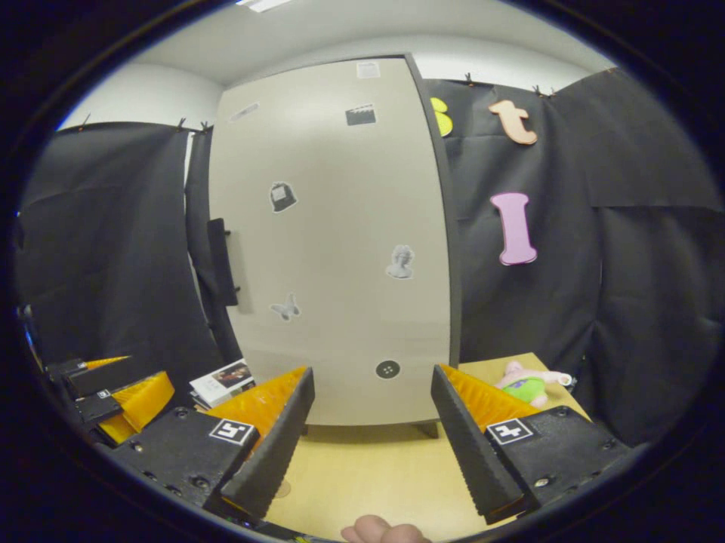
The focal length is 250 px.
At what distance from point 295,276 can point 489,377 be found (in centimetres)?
64.7

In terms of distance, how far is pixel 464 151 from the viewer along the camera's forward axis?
729 mm

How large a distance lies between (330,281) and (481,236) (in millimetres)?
670

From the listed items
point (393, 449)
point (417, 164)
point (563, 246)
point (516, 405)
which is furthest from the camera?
point (563, 246)

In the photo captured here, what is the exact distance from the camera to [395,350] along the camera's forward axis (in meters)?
0.26

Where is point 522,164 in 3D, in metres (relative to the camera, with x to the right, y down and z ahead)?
(0.582, -0.451, 0.661)

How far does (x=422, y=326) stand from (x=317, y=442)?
44.4 centimetres

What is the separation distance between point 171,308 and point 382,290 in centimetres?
92.4

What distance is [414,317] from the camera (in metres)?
0.25

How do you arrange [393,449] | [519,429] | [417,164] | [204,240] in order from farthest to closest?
[204,240], [393,449], [417,164], [519,429]

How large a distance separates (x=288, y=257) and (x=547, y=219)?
858 millimetres

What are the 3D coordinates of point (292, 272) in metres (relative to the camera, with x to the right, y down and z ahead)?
(-0.075, 0.001, 0.254)

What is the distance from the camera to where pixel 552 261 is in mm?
664

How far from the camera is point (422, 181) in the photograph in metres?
0.23

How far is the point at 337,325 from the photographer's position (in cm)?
25.9

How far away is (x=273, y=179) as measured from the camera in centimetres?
23.9

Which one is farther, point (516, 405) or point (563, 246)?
point (563, 246)

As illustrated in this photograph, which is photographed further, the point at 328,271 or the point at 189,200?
the point at 189,200

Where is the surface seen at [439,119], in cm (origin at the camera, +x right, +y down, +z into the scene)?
(29.5, -67.7, 73.3)

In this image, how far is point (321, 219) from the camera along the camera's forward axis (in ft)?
0.79

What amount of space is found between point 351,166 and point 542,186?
81.4 centimetres

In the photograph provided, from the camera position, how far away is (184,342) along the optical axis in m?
0.73

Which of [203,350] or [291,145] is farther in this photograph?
[203,350]
